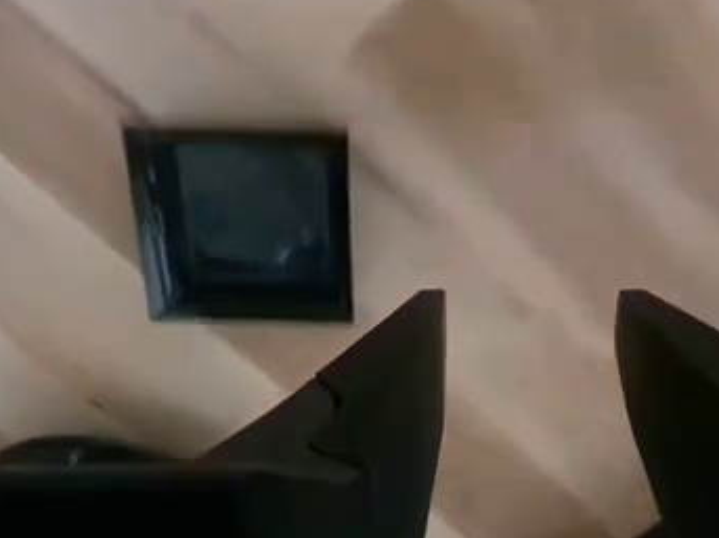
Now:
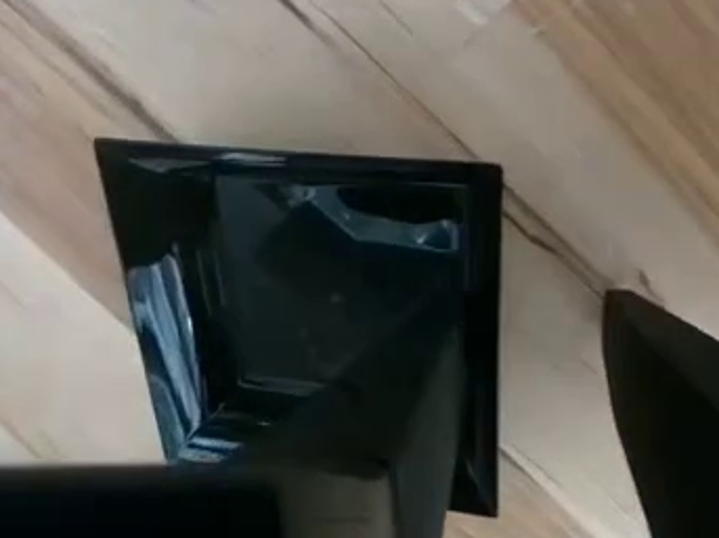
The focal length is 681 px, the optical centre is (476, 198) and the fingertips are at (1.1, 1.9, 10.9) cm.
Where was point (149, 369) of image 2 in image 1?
[144, 273]
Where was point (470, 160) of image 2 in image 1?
[330, 127]
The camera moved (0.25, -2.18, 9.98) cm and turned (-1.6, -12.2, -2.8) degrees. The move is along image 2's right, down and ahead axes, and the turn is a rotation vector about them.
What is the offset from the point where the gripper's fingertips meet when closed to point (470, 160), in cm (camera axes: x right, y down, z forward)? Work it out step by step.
Same point in image 1: (330, 127)
Lens distortion: small
With the camera's turn undone = (330, 127) rotated by (1.6, 12.2, 2.8) degrees = (481, 106)
Parallax in y = 106 − 160 = -54 px
Pixels from centre = 106 − 198 = -92 px
Depth = (focal length × move down − pixels from centre × move ahead) ÷ parallax = (681 × (-2.18) − (-92) × 9.98) ÷ (-54) = (-1484.58 − (-918.16)) ÷ (-54) = -566.42 ÷ (-54) = 10.5 cm
Right of the camera = (x − centre x) × depth ÷ focal length = (470 − 476) × 10.5 ÷ 681 = -0.1 cm
Down from the camera = (y − centre y) × depth ÷ focal length = (160 − 198) × 10.5 ÷ 681 = -0.6 cm
From the fingertips = (right, down, depth) − fingertips = (-0.1, -0.6, 10.5) − (1.1, 1.9, 10.9) = (-1.2, -2.5, -0.4) cm
If I closed now, would that point be between the fingertips? no
